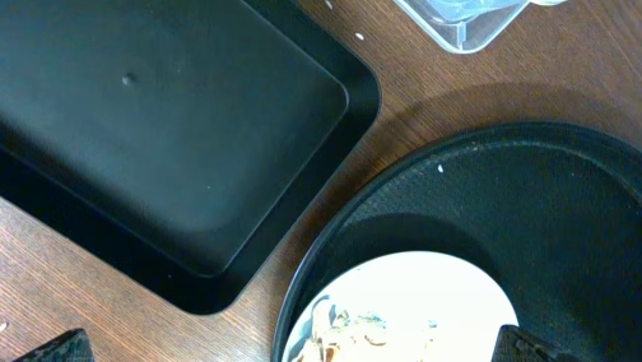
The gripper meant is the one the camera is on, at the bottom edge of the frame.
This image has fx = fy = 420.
From where the fingers are now, what move reaches the shallow black tray at <158, 108>? Give all three directions.
left 3.6 inches, up 0.4 inches and forward 7.8 inches

